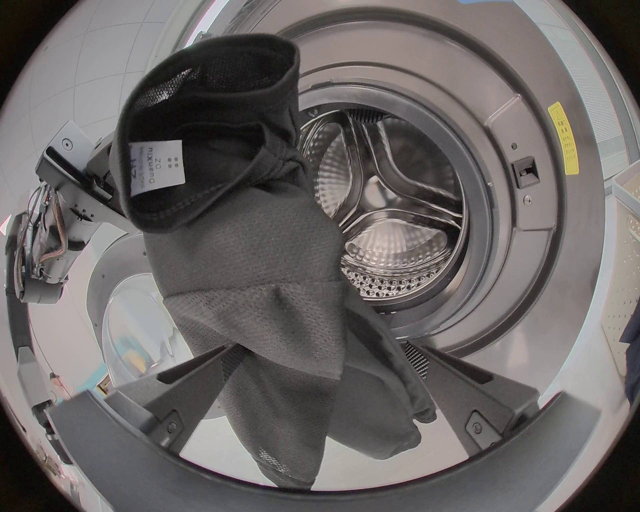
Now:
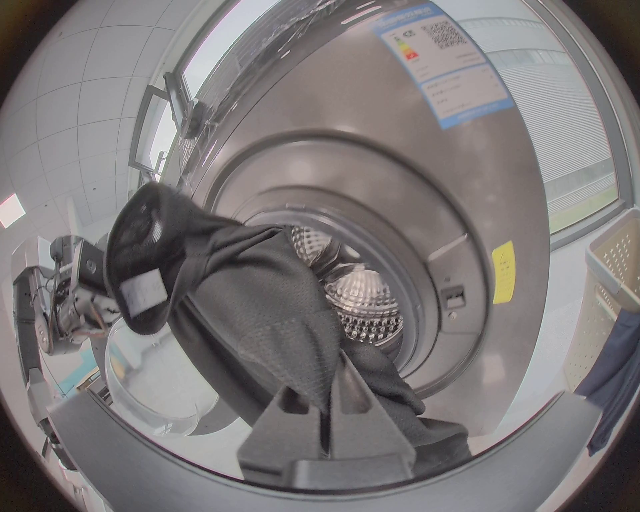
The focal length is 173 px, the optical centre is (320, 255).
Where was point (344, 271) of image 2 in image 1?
[364, 225]
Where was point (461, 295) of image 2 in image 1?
[531, 169]
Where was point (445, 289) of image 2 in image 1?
[514, 162]
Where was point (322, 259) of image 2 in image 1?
[341, 213]
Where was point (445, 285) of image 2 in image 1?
[513, 156]
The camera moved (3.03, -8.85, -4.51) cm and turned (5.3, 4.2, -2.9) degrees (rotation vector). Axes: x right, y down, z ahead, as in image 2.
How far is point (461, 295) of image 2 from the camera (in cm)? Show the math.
In image 1: (531, 169)
Lens distortion: too large to triangulate
Depth by eye ≈ 13.0 cm
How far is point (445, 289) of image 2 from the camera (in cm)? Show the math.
In image 1: (514, 162)
Lens distortion: too large to triangulate
Depth by eye ≈ 13.7 cm
